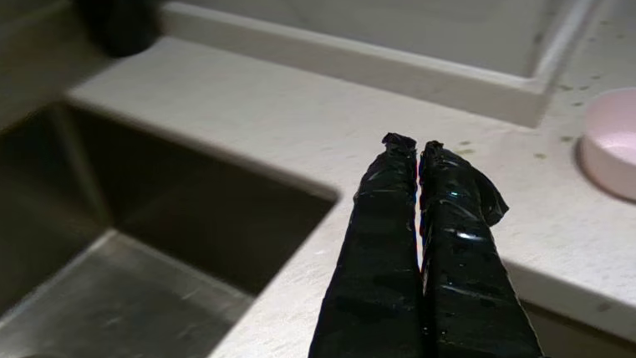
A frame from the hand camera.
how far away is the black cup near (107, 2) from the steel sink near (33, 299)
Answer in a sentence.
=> The straight-line distance between the steel sink near (33, 299) and the black cup near (107, 2) is 355 millimeters.
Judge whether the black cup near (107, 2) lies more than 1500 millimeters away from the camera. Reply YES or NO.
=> NO.
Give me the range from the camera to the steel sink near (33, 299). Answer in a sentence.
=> Along the camera's viewing axis, the steel sink near (33, 299) is 671 millimeters out.
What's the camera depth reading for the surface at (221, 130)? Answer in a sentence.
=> The distance between the camera and the surface at (221, 130) comes out to 558 millimeters.
